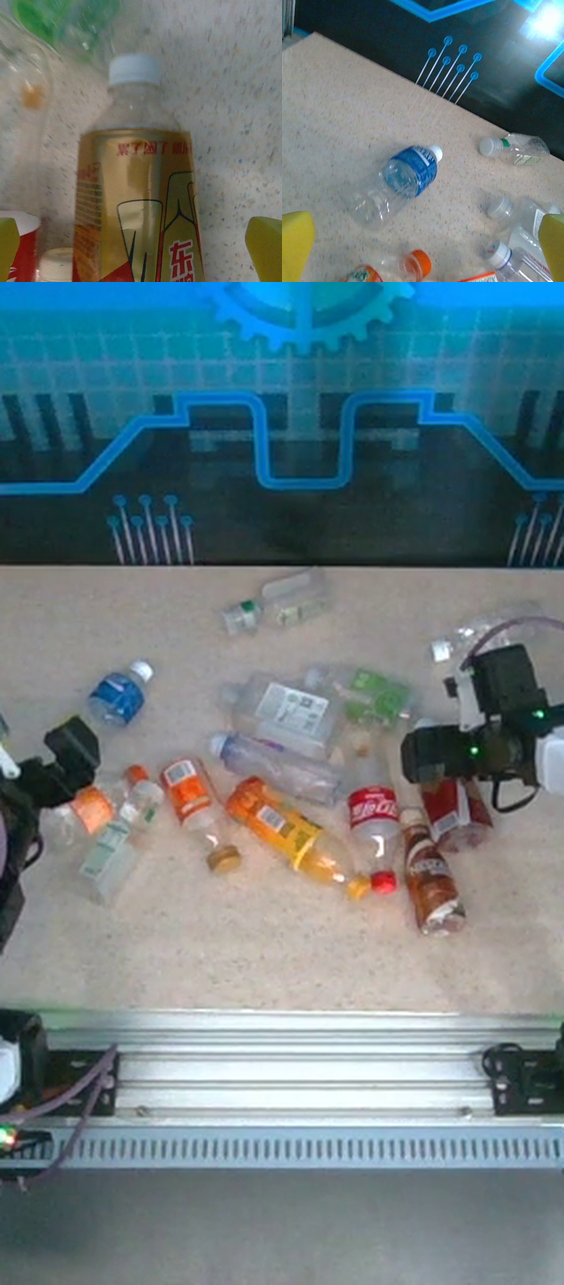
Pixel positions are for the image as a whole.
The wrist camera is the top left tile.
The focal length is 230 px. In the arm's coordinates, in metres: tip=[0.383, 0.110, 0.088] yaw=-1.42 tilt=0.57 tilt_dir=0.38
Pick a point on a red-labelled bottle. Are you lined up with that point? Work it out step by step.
Red-labelled bottle: pixel (27, 252)
Going straight down, the gripper lands at: (133, 224)
Offset right in the picture ≈ -0.072 m
Offset up in the picture ≈ -0.028 m
Picture right, in the arm's axes = (cos(yaw), sin(yaw)) = (cos(-1.42), sin(-1.42)) = (0.150, -0.989)
Picture up, in the arm's axes = (-sin(yaw), cos(yaw)) = (0.989, 0.150)
Move = offset right × picture right + offset up × picture up = -0.072 × (0.150, -0.989) + (-0.028) × (0.989, 0.150) = (-0.038, 0.067) m
Target = tip + move = (0.383, 0.110) + (-0.038, 0.067) = (0.345, 0.177) m
Distance to move = √((-0.038)² + 0.067²) = 0.077 m
Lined up (within 0.02 m)? 0.077 ≥ 0.02, so no
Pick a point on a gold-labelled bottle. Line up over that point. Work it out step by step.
Gold-labelled bottle: pixel (139, 194)
Going straight down, the gripper lands at: (133, 224)
Offset right in the picture ≈ 0.003 m
Offset up in the picture ≈ 0.013 m
Picture right, in the arm's axes = (cos(yaw), sin(yaw)) = (cos(-1.42), sin(-1.42)) = (0.150, -0.989)
Picture up, in the arm's axes = (-sin(yaw), cos(yaw)) = (0.989, 0.150)
Move = offset right × picture right + offset up × picture up = 0.003 × (0.150, -0.989) + 0.013 × (0.989, 0.150) = (0.013, -0.001) m
Target = tip + move = (0.383, 0.110) + (0.013, -0.001) = (0.396, 0.109) m
Distance to move = √(0.013² + (-0.001)²) = 0.013 m
Already lined up (within 0.02 m)? 0.013 < 0.02, so yes
